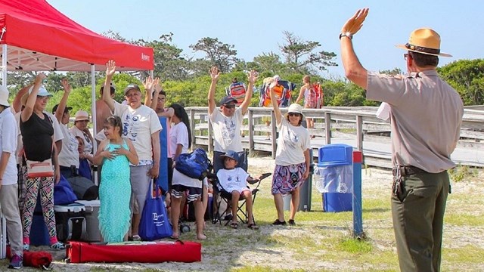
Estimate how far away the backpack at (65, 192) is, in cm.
838.3
